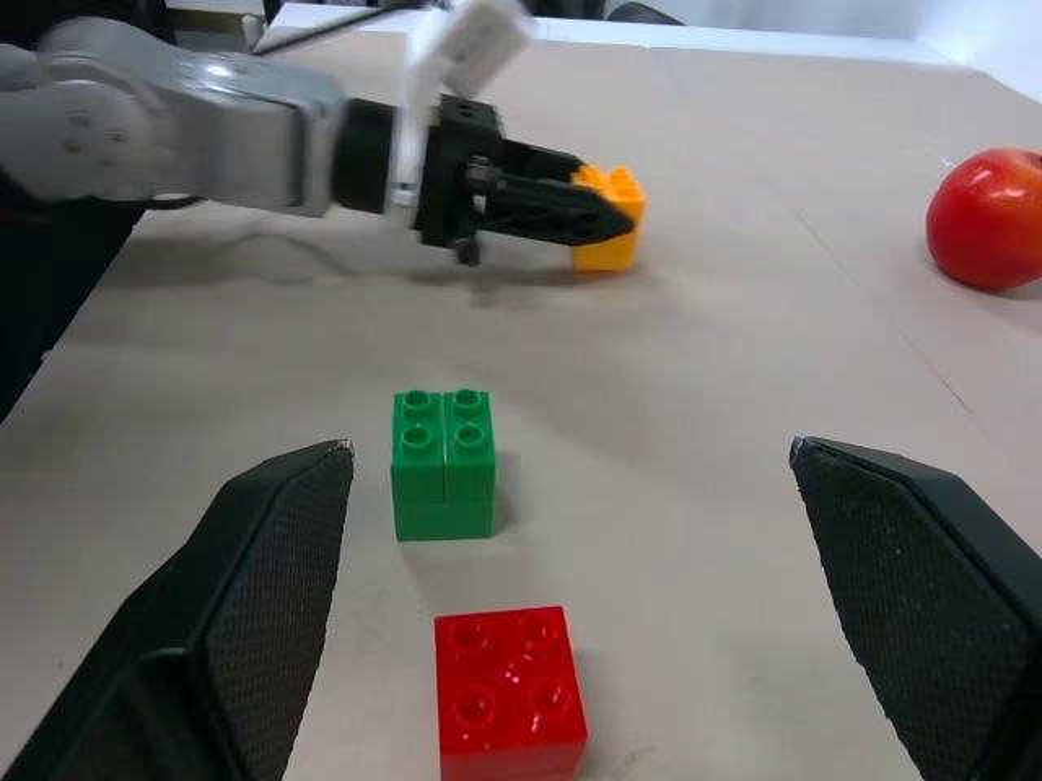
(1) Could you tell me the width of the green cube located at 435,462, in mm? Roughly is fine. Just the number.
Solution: 32
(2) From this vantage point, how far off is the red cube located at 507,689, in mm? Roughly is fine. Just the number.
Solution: 154
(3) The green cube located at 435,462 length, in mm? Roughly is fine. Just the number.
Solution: 50
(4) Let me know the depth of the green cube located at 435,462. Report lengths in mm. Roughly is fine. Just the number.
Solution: 198
